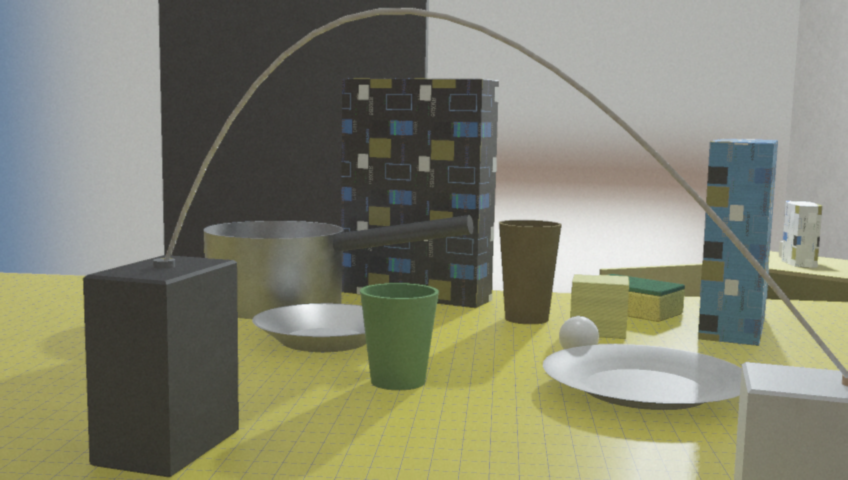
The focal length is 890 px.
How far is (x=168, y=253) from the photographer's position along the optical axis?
60.5 cm

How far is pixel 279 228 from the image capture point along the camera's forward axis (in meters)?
1.176

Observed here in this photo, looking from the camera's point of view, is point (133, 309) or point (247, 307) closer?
point (133, 309)

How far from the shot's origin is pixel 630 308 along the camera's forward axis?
1.071m

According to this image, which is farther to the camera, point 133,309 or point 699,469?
point 699,469

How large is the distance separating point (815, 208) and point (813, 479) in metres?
2.126

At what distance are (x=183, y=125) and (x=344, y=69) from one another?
55.1cm

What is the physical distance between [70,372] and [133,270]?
26.6cm

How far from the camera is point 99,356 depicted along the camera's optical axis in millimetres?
581

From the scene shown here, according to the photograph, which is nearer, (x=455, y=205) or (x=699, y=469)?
(x=699, y=469)

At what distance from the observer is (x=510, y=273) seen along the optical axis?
1.022m

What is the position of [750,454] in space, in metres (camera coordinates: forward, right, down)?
(0.486, 0.179, 0.117)

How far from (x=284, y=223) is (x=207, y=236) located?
14.5 centimetres

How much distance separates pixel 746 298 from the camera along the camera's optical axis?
37.24 inches

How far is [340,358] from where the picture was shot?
0.870m

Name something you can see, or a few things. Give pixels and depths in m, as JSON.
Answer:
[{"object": "pot", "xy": [304, 259], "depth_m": 1.028}, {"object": "cup", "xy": [398, 333], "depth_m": 0.758}]

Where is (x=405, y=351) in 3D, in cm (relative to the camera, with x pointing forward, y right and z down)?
(76.3, -1.6, 9.6)

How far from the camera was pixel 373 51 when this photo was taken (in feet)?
9.026
